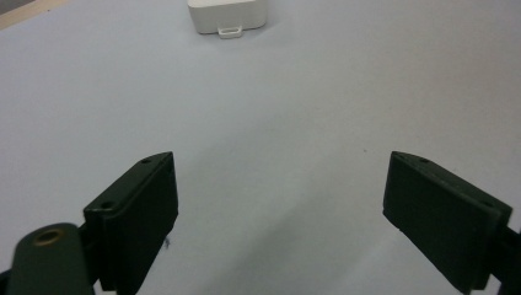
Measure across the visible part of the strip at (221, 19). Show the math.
Physical size ≈ 6.9 cm
Opposite edges: (192, 19), (266, 19)
Size in the image = 266 - 192 = 74 px
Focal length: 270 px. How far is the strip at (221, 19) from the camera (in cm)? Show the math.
Distance from the camera = focal length · physical size / size in the image = 270 · 6.9 / 74 = 25.2 cm
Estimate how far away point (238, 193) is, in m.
0.170
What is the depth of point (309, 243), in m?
0.150
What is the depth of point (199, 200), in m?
0.170
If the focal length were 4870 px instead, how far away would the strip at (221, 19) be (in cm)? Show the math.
Distance from the camera = focal length · physical size / size in the image = 4870 · 6.9 / 74 = 454.1 cm
